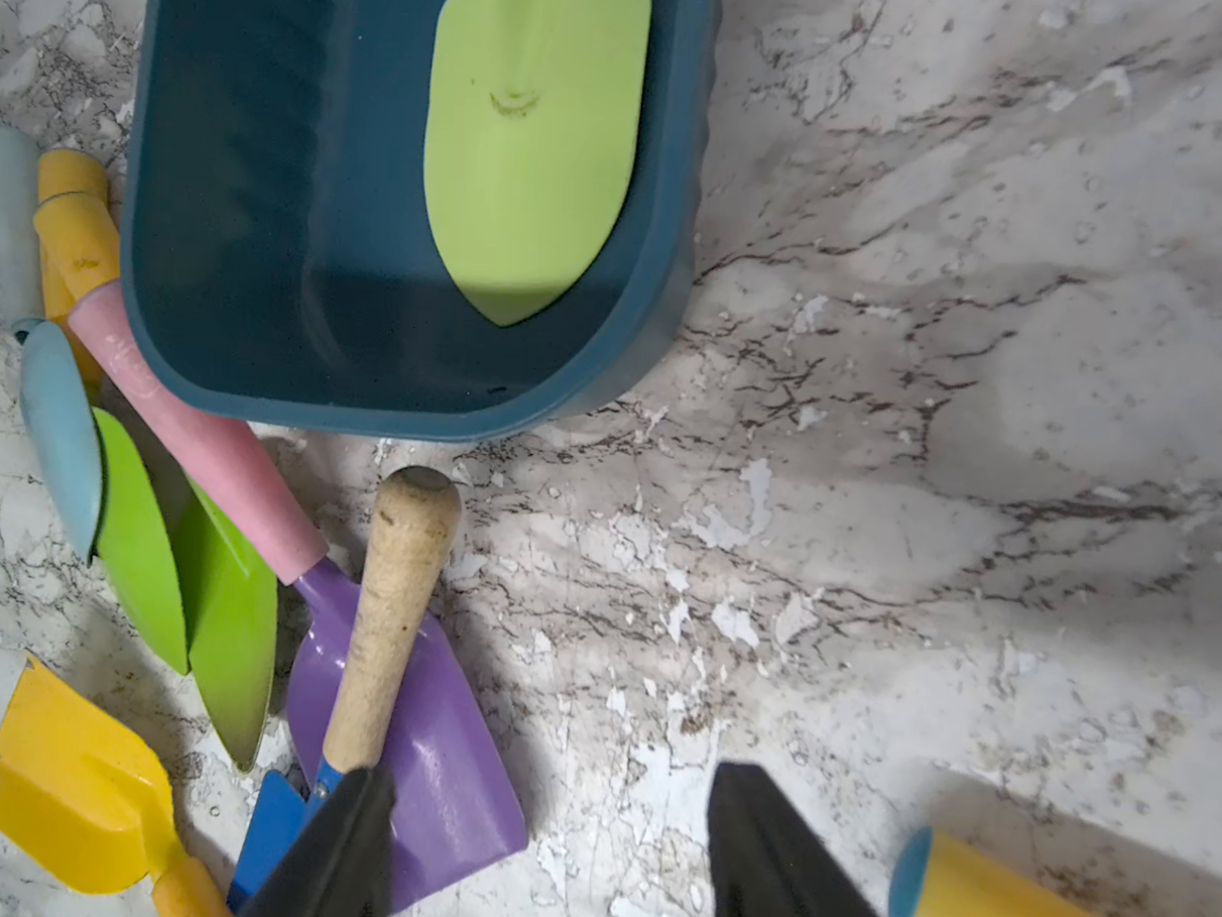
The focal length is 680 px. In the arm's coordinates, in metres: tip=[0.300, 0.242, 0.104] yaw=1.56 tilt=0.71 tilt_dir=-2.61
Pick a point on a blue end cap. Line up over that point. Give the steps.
Blue end cap: pixel (907, 878)
Going straight down, the gripper lands at: (685, 673)
Gap right in the image ~ 0.049 m
Gap up in the image ~ -0.031 m
Image right, in the arm's axes = (cos(yaw), sin(yaw)) = (cos(1.56), sin(1.56)) = (0.011, 1.000)
Image up, in the arm's axes = (-sin(yaw), cos(yaw)) = (-1.000, 0.011)
Move = gap right * image right + gap up * image up = 0.049 * (0.011, 1.000) + (-0.031) * (-1.000, 0.011) = (0.032, 0.049) m
Target = tip + move = (0.300, 0.242) + (0.032, 0.049) = (0.332, 0.291) m
Distance to move = sqrt(0.032**2 + 0.049**2) = 0.059 m
Lined up to begin with (within 0.02 m)? 0.059 >= 0.02, so no
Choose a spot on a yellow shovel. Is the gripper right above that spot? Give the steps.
Yellow shovel: pixel (75, 790)
Going straight down, the gripper lands at: (685, 673)
Gap right in the image ~ -0.245 m
Gap up in the image ~ -0.063 m
Image right, in the arm's axes = (cos(yaw), sin(yaw)) = (cos(1.56), sin(1.56)) = (0.011, 1.000)
Image up, in the arm's axes = (-sin(yaw), cos(yaw)) = (-1.000, 0.011)
Move = gap right * image right + gap up * image up = -0.245 * (0.011, 1.000) + (-0.063) * (-1.000, 0.011) = (0.060, -0.246) m
Target = tip + move = (0.300, 0.242) + (0.060, -0.246) = (0.360, -0.004) m
Distance to move = sqrt(0.060**2 + (-0.246)**2) = 0.253 m
Lined up (within 0.02 m)? 0.253 >= 0.02, so no
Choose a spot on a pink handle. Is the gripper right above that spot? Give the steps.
Pink handle: pixel (216, 449)
Going straight down, the gripper lands at: (685, 673)
Gap right in the image ~ -0.126 m
Gap up in the image ~ 0.058 m
Image right, in the arm's axes = (cos(yaw), sin(yaw)) = (cos(1.56), sin(1.56)) = (0.011, 1.000)
Image up, in the arm's axes = (-sin(yaw), cos(yaw)) = (-1.000, 0.011)
Move = gap right * image right + gap up * image up = -0.126 * (0.011, 1.000) + 0.058 * (-1.000, 0.011) = (-0.059, -0.125) m
Target = tip + move = (0.300, 0.242) + (-0.059, -0.125) = (0.241, 0.117) m
Distance to move = sqrt((-0.059)**2 + (-0.125)**2) = 0.138 m
Lined up (within 0.02 m)? 0.138 >= 0.02, so no
